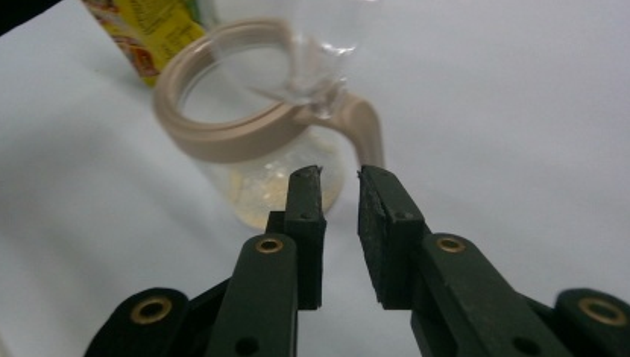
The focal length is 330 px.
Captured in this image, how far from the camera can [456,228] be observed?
0.185 m

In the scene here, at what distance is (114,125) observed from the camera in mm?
293

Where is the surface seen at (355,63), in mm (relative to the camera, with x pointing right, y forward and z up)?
(34, 277, 97)

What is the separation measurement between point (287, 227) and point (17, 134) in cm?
37.1

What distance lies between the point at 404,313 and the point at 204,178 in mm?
161

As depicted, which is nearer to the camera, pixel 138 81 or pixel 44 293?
pixel 44 293

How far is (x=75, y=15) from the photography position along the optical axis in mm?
425

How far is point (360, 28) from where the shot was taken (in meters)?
0.303

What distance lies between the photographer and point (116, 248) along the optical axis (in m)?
0.221

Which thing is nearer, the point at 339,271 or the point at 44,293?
the point at 339,271

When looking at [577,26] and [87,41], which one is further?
[87,41]

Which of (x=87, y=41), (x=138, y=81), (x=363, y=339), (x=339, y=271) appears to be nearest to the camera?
(x=363, y=339)

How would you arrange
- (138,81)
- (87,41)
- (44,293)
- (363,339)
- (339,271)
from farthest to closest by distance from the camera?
(87,41) > (138,81) > (44,293) > (339,271) > (363,339)

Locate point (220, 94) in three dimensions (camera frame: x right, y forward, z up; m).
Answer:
(-0.082, 0.288, 0.073)

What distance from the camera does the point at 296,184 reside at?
9.4 cm

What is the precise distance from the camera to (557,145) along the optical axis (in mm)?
200

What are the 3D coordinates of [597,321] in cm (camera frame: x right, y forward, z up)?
(4.6, 5.4, -2.3)

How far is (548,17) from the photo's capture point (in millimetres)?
262

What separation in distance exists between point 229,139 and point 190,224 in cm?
11.4

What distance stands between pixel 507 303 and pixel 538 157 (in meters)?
0.179

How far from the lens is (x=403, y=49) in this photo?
10.86 inches

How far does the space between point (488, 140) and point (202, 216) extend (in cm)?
19.4

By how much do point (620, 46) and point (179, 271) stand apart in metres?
0.335
